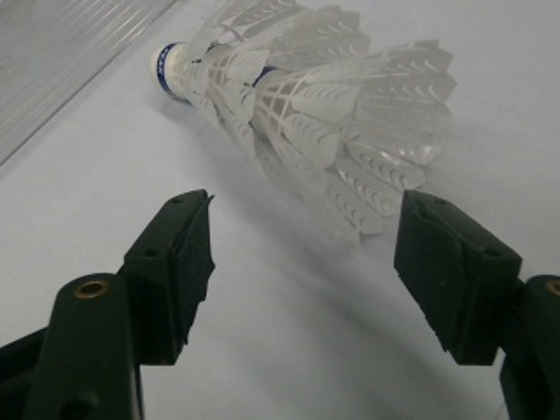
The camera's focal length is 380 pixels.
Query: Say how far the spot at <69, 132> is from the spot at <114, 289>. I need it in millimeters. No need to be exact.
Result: 167 millimeters
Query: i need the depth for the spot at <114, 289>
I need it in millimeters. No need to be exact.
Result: 69 millimeters
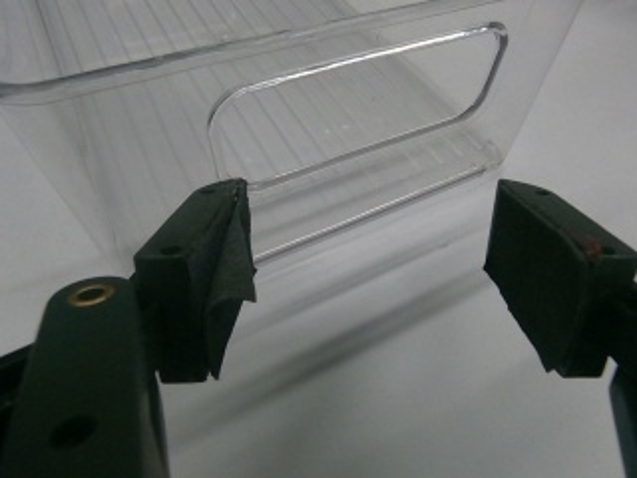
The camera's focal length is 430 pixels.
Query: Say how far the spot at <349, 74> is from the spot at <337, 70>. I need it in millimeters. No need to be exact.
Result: 6 millimeters
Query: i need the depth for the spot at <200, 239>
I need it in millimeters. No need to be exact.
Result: 78 millimeters
